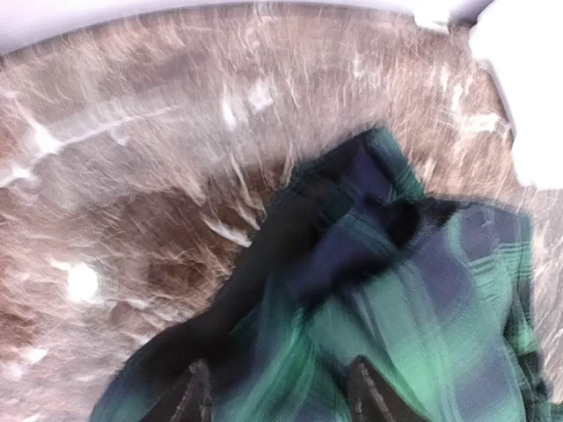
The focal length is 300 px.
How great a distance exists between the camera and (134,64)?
7.70 inches

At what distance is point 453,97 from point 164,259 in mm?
332

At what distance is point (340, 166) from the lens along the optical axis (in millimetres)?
225

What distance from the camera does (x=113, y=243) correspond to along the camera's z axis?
0.181 m

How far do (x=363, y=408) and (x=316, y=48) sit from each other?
0.857ft

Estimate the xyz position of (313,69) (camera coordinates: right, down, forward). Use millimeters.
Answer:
(34, -120, 235)

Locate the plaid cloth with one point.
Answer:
(396, 298)

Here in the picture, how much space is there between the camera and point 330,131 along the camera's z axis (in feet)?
0.761

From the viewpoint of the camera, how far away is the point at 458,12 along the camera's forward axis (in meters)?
0.286

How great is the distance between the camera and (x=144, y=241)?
18.7 centimetres

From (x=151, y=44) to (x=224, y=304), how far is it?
204mm

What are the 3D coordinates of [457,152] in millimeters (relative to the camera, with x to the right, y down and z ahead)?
(193, -63, 273)

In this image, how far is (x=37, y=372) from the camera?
0.497 feet

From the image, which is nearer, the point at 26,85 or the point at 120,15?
the point at 26,85

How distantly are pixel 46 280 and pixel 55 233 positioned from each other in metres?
0.034

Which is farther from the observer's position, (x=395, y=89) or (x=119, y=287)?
(x=395, y=89)

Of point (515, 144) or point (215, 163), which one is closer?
point (215, 163)

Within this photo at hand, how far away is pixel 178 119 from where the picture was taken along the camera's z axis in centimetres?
20.1
